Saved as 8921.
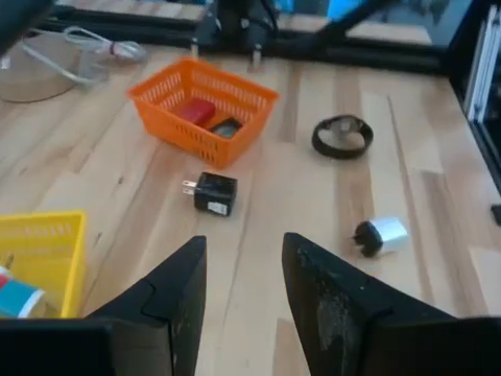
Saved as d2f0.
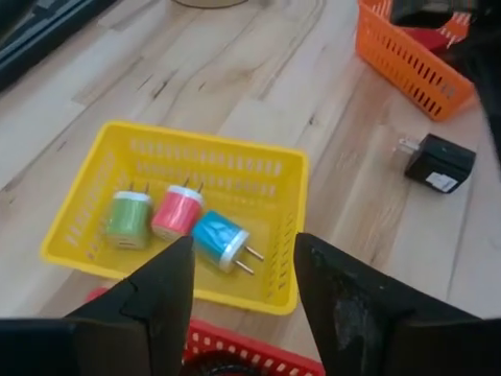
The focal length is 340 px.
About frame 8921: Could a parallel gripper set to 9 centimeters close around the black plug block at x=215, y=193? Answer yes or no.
yes
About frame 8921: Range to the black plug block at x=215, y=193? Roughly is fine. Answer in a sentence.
The camera's distance to the black plug block at x=215, y=193 comes out to 33 centimeters.
